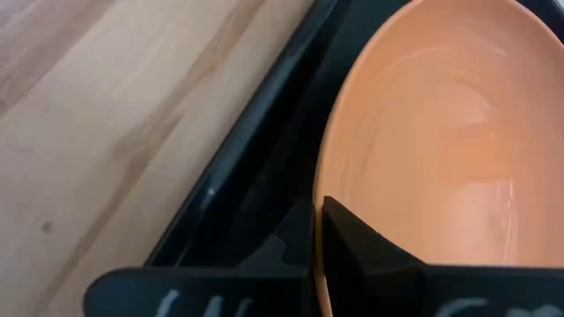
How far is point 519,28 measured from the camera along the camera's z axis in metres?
0.160

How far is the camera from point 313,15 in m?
0.149

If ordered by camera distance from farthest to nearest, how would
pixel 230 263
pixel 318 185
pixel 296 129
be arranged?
pixel 296 129 → pixel 230 263 → pixel 318 185

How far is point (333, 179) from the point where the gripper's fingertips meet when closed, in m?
0.018

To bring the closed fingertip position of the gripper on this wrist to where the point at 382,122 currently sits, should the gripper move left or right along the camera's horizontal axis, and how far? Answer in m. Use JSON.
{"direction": "right", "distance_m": 0.039}

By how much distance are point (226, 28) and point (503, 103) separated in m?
0.170

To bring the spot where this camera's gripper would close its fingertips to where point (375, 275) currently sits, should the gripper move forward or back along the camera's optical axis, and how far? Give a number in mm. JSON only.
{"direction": "back", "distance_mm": 57}

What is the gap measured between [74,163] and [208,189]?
5.1cm

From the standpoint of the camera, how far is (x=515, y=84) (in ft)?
0.565

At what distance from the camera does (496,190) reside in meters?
0.174

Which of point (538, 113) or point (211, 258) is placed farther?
point (538, 113)

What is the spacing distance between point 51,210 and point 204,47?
92 millimetres

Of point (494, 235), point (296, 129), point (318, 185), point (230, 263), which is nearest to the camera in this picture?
point (318, 185)

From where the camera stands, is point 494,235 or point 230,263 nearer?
point 230,263

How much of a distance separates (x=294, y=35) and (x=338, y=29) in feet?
0.121

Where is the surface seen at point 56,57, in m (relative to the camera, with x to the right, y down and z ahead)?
(-0.089, -0.040, 0.110)

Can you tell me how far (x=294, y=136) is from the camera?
14.6 cm

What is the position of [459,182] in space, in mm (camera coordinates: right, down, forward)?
(103, 13, 166)

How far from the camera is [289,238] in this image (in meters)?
0.071

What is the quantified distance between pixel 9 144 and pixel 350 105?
131 mm

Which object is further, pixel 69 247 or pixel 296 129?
pixel 296 129

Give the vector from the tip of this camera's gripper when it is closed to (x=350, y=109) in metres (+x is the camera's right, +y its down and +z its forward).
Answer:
(0.019, -0.041, 0.017)

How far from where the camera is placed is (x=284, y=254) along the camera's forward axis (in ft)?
0.206

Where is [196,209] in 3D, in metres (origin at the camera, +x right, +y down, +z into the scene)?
(-0.034, 0.019, 0.112)

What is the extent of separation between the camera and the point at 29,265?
9.8 centimetres

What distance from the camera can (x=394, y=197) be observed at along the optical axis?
146mm

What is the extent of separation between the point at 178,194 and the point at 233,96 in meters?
0.052
